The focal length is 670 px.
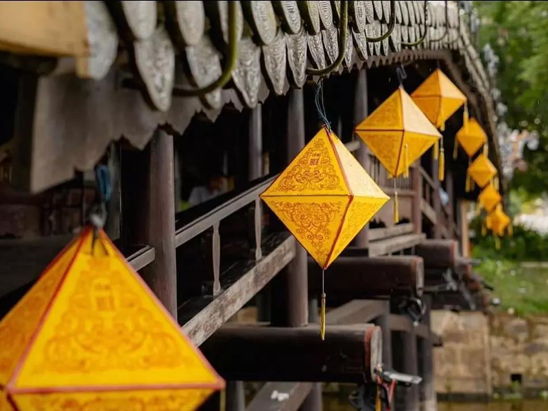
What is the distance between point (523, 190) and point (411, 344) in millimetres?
18165

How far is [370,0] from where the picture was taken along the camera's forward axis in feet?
10.2

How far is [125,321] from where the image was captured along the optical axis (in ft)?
4.46

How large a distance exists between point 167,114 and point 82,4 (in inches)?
17.1

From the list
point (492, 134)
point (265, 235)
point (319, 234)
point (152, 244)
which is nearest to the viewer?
point (152, 244)

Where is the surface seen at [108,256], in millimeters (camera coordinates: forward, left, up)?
(1393, 339, -104)

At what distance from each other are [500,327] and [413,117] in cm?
1079

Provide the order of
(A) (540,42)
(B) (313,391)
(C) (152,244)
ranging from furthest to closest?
(A) (540,42) → (B) (313,391) → (C) (152,244)

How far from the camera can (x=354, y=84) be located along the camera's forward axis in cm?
488

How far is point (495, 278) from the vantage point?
16.2 metres

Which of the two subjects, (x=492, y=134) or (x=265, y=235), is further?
(x=492, y=134)

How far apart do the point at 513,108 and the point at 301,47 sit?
53.1 ft

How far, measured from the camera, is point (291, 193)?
107 inches

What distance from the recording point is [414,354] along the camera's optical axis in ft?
27.0

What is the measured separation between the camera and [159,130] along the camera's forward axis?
7.63 ft

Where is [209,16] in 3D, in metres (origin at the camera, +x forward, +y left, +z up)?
(1.50, 0.14, 0.42)

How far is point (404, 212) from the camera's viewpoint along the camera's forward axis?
6651 mm

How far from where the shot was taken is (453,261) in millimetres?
7407

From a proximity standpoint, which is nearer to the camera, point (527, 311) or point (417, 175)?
point (417, 175)

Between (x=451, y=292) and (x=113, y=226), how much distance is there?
4.84 metres

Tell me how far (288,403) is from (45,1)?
11.6ft

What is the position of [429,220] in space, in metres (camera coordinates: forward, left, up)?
(8.01, -1.86, -0.18)

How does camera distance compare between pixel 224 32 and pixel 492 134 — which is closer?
pixel 224 32
